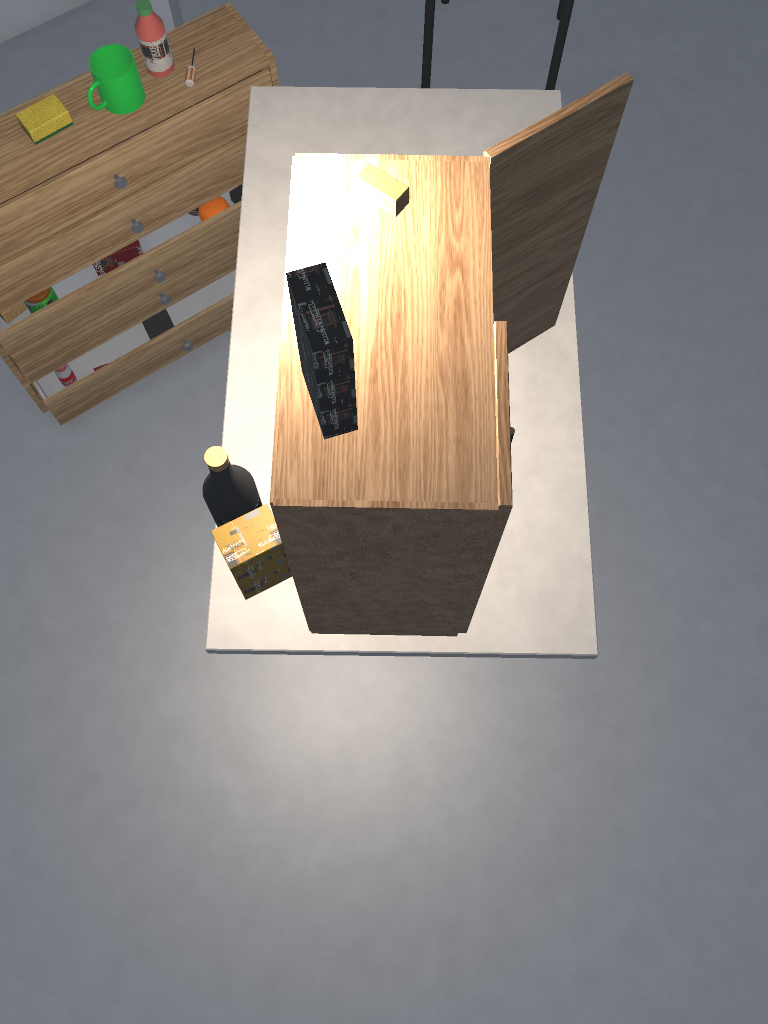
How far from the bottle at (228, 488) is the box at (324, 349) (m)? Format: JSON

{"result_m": 0.54}

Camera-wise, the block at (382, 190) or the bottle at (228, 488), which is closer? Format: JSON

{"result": "block"}

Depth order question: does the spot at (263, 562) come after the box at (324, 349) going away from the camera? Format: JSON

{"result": true}

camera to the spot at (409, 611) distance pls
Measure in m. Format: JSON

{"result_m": 1.33}

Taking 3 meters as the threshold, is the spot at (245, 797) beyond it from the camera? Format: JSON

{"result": false}

